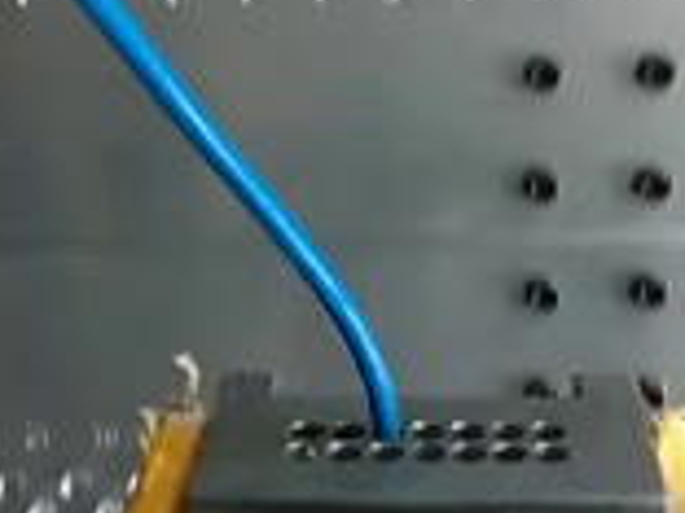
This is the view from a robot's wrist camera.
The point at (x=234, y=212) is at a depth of 14.6 in.
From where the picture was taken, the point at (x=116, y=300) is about 14.9 in away.
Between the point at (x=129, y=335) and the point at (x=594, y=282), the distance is 5.2 in.
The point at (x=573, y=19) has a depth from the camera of 13.9 in.
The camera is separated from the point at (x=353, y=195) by 14.5 in.
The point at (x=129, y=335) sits 15.0 in from the camera.
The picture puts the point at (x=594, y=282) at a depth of 14.5 in.
